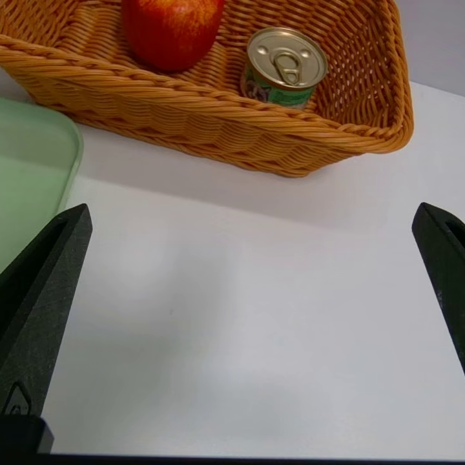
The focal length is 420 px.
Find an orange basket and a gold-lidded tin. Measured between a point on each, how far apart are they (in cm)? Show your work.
Orange basket: pixel (264, 128), depth ≈ 25.2 cm
Gold-lidded tin: pixel (287, 66), depth ≈ 33.0 cm
Offset across the image ≈ 7.4 cm
Depth offset = 33.0 - 25.2 = 7.8 cm
Straight-line distance = sqrt(offset across the image^2 + depth offset^2) = sqrt(7.4^2 + 7.8^2) = 10.8 cm
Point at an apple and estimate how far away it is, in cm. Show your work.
Pixel: (172, 26)
Opposite edges: (126, 35), (216, 35)
Span in the image = 216 - 126 = 90 px
Real span ≈ 6.8 cm
Distance from the camera = focal length * real span / span in the image = 420 * 6.8 / 90 = 31.7 cm
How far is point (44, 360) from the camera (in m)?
0.09
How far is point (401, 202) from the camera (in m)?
0.36
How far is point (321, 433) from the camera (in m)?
0.25
